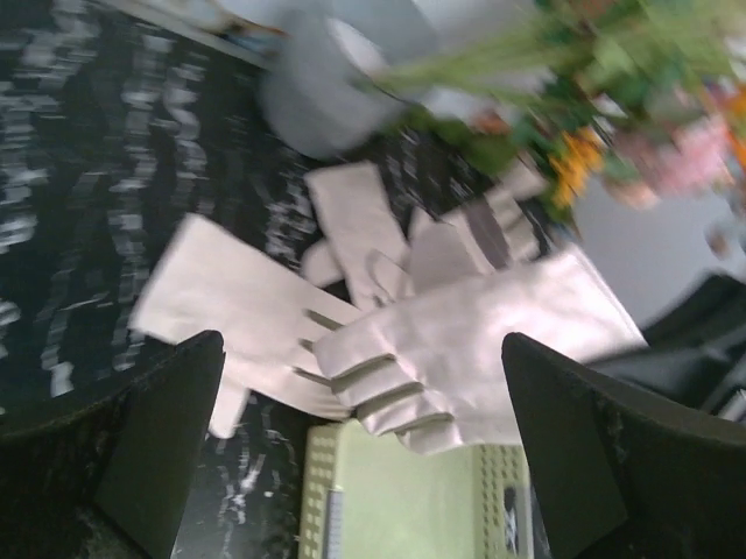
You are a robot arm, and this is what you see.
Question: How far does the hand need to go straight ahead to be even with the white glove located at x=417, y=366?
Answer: 7.5 cm

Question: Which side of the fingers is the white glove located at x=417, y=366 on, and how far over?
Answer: right by 3.6 cm

